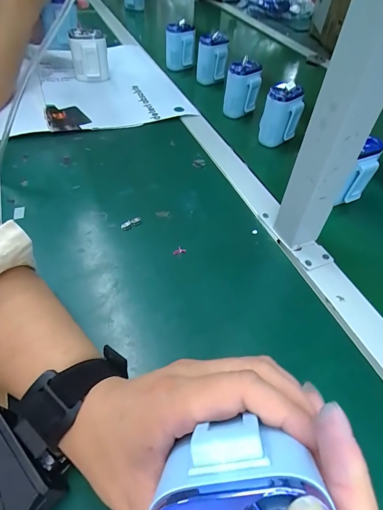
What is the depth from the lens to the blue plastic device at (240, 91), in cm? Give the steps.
Opposite edges: (246, 55), (237, 118)
Physical size across the view ~ 11.3 cm
Apparent size = sqrt((246 - 237)**2 + (118 - 55)**2) = 64 px
Focal length ~ 320 px
Distance from the camera = focal length * physical size / apparent size = 320 * 11.3 / 64 = 56.5 cm
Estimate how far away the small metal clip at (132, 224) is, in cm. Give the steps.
Opposite edges: (121, 228), (140, 218)
Physical size across the view ~ 2.6 cm
Apparent size = sqrt((140 - 121)**2 + (228 - 218)**2) = 21 px
Distance from the camera = focal length * physical size / apparent size = 320 * 2.6 / 21 = 39.6 cm
